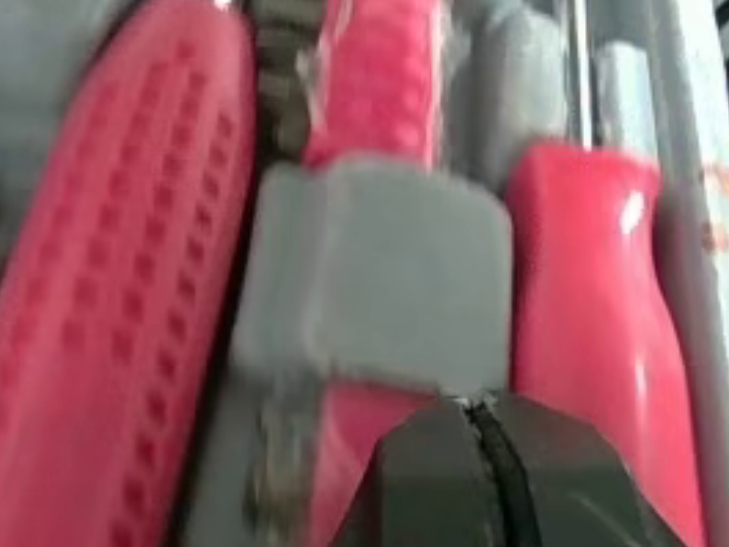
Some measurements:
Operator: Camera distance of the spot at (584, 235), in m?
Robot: ~0.125 metres.
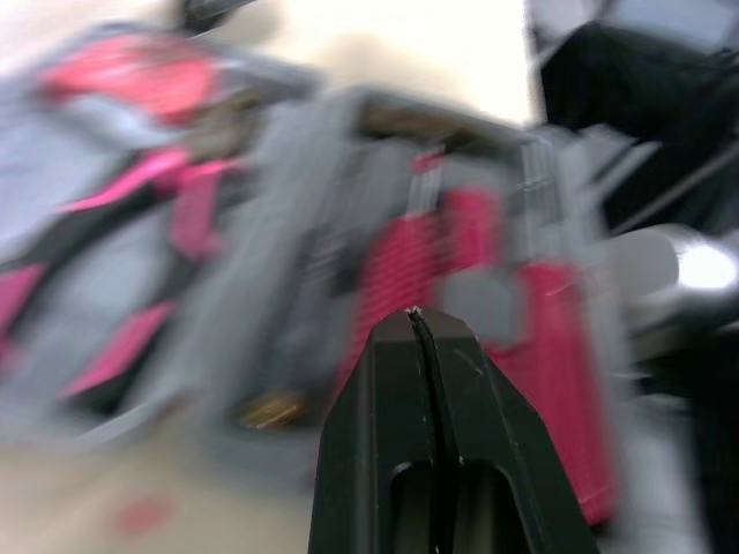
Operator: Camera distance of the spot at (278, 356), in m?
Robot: ~0.128 metres.
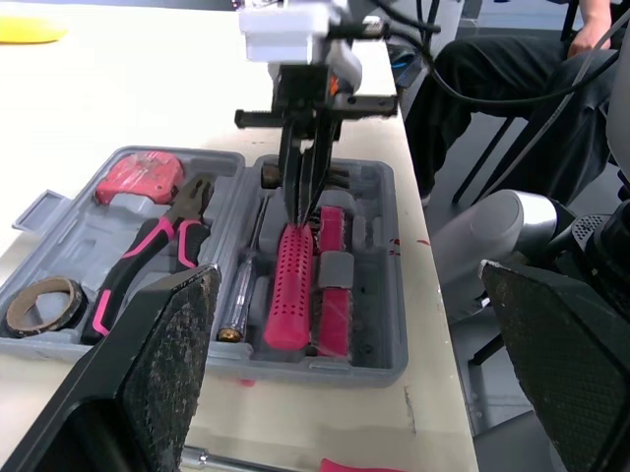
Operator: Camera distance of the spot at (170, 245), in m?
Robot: ~0.259 metres.
